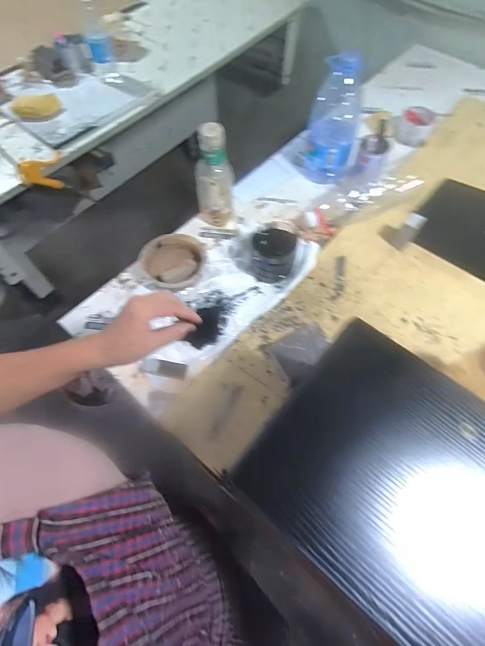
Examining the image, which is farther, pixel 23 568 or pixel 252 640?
pixel 252 640

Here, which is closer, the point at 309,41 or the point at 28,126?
the point at 28,126

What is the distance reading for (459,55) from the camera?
3.534ft

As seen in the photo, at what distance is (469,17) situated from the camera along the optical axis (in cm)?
105.2

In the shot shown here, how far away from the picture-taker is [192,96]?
5.401 feet

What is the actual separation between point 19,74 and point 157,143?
0.669 meters

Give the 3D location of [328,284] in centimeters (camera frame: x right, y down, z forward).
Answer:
(17.0, -7.6, 69.0)

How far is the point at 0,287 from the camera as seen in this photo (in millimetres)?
1894

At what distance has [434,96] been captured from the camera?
107.3cm

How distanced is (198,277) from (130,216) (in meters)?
1.588

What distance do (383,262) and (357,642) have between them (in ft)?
4.462

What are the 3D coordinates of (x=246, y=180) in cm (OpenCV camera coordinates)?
(1.1, -36.0, 87.9)

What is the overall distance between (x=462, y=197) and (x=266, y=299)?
52.3 cm

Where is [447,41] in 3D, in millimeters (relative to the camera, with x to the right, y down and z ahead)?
(636, -873, 1079)

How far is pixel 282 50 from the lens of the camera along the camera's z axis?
1452mm

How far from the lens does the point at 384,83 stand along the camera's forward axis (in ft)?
3.615

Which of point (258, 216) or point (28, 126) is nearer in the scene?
point (258, 216)

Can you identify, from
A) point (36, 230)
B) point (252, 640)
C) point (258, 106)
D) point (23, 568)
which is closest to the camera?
point (23, 568)

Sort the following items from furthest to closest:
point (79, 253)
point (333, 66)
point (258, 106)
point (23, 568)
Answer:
point (79, 253) > point (258, 106) > point (333, 66) > point (23, 568)

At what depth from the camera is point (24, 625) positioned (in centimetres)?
21.0

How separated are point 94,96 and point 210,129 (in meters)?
0.691

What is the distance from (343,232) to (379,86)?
2.222ft

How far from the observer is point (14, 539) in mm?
221
